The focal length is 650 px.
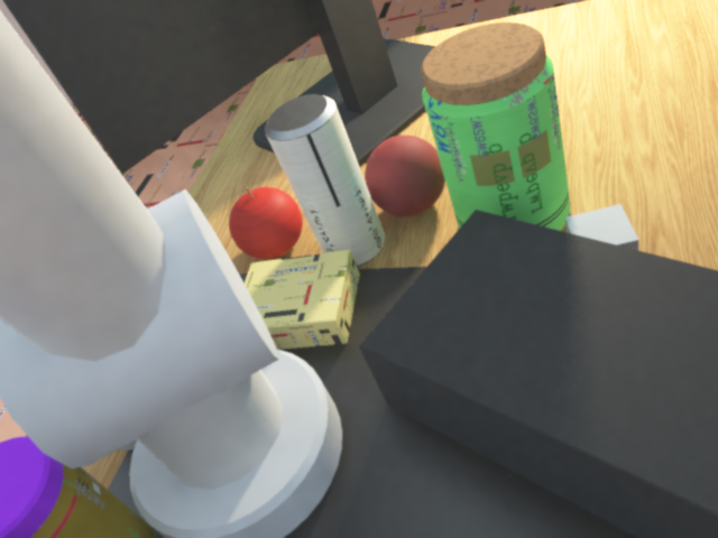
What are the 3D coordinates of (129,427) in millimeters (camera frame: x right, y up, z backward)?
(-109, -76, -309)

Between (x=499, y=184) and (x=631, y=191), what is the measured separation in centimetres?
12.5

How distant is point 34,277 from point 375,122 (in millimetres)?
466

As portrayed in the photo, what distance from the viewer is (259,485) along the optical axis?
367 millimetres

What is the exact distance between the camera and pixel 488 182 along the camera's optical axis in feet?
1.432

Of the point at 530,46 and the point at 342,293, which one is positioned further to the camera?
the point at 342,293

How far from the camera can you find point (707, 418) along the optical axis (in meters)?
0.289

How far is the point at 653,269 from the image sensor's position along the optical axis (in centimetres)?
35.5

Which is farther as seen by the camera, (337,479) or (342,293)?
(342,293)

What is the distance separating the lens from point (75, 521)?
0.328 metres

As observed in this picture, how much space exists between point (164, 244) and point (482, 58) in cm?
23.4

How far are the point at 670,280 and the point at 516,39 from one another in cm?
17.7

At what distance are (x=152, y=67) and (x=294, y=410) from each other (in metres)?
0.321

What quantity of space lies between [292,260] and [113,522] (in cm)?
23.1

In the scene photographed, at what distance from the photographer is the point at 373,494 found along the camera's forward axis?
1.250 feet

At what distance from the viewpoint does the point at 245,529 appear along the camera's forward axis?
35.7 centimetres

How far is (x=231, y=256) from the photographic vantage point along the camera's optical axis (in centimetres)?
59.2

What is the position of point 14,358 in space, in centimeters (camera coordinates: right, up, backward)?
(-15.1, -3.9, -28.3)

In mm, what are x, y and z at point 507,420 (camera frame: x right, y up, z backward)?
(73, -75, -323)

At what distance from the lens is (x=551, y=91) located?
0.412 m
